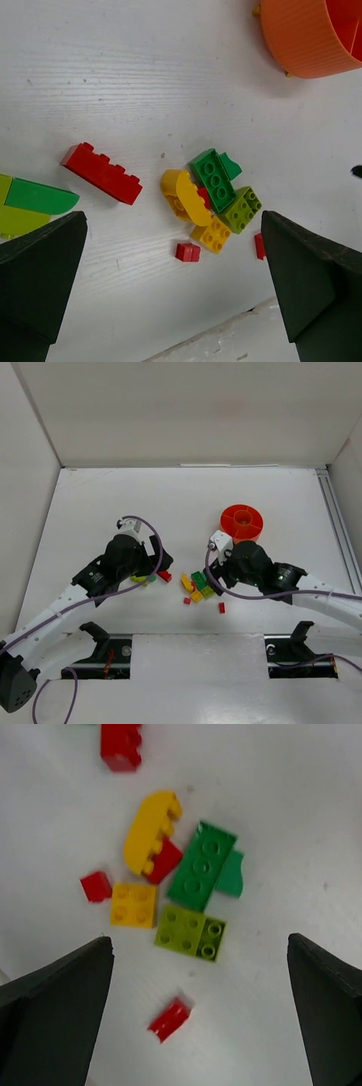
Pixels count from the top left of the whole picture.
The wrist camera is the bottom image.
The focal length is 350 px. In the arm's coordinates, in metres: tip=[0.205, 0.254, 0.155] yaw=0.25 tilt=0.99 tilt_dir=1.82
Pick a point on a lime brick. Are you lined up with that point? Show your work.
Lime brick: at (190, 933)
Spot straight below the gripper: (206, 941)
Offset right in the picture ≈ -0.011 m
Offset up in the picture ≈ 0.006 m
Picture right, in the arm's axes = (cos(yaw), sin(yaw)) = (cos(0.25), sin(0.25)) = (0.969, 0.247)
Picture up, in the arm's axes = (-sin(yaw), cos(yaw)) = (-0.247, 0.969)
Move = offset right × picture right + offset up × picture up = -0.011 × (0.969, 0.247) + 0.006 × (-0.247, 0.969) = (-0.012, 0.003) m
Target = tip + move = (0.205, 0.254) + (-0.012, 0.003) = (0.193, 0.257) m
Length of the move = √((-0.012)² + 0.003²) = 0.012 m
Lined up (within 0.02 m)? 0.012 < 0.02, so yes
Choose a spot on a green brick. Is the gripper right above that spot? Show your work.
Green brick: at (203, 867)
Spot straight below the gripper: (206, 941)
Offset right in the picture ≈ -0.001 m
Offset up in the picture ≈ 0.055 m
Picture right, in the arm's axes = (cos(yaw), sin(yaw)) = (cos(0.25), sin(0.25)) = (0.969, 0.247)
Picture up, in the arm's axes = (-sin(yaw), cos(yaw)) = (-0.247, 0.969)
Move = offset right × picture right + offset up × picture up = -0.001 × (0.969, 0.247) + 0.055 × (-0.247, 0.969) = (-0.015, 0.053) m
Target = tip + move = (0.205, 0.254) + (-0.015, 0.053) = (0.190, 0.307) m
Length of the move = √((-0.015)² + 0.053²) = 0.055 m
Lined up (within 0.02 m)? 0.055 ≥ 0.02, so no
